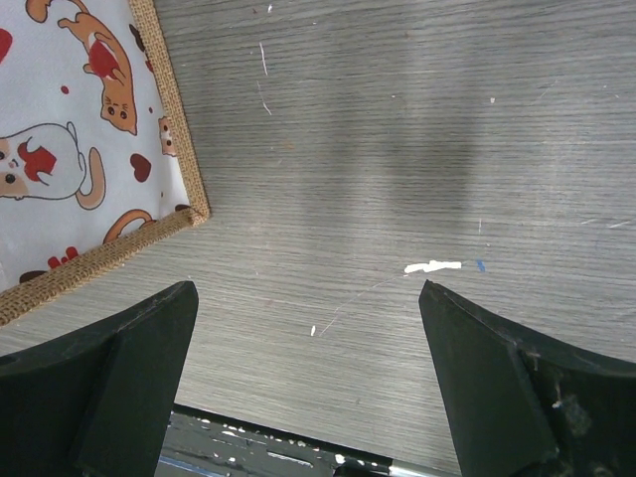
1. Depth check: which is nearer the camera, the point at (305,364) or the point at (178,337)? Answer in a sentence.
Of the point at (305,364) and the point at (178,337), the one in front from the camera's view is the point at (178,337).
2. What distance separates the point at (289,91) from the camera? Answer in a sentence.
The distance from the camera to the point at (289,91) is 21.7 centimeters.
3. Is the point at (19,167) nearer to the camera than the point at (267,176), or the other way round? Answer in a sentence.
From the camera's viewpoint, the closer of the point at (267,176) and the point at (19,167) is the point at (19,167).
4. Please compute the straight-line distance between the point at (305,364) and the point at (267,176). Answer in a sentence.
The 3D distance between the point at (305,364) and the point at (267,176) comes to 13.4 centimeters.
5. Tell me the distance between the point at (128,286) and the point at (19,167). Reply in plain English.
Straight-line distance, the point at (128,286) to the point at (19,167): 16.8 centimeters.
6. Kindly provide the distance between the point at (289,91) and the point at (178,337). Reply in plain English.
Straight-line distance, the point at (289,91) to the point at (178,337): 14.8 centimeters.
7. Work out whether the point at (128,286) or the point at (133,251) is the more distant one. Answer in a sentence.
Of the point at (128,286) and the point at (133,251), the more distant from the viewpoint is the point at (128,286).
